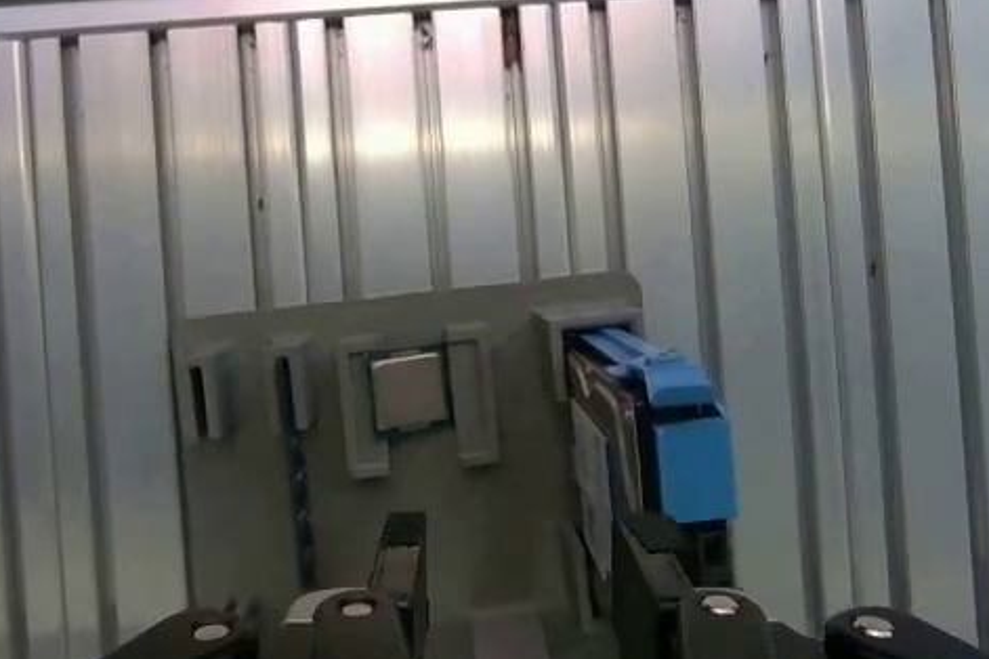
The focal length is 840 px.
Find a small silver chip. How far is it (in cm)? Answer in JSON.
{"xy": [412, 391], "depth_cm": 35.8}
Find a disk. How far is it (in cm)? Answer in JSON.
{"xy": [639, 439], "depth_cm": 22.1}
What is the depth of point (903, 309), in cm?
38.2
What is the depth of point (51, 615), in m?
0.369
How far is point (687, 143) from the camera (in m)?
0.387
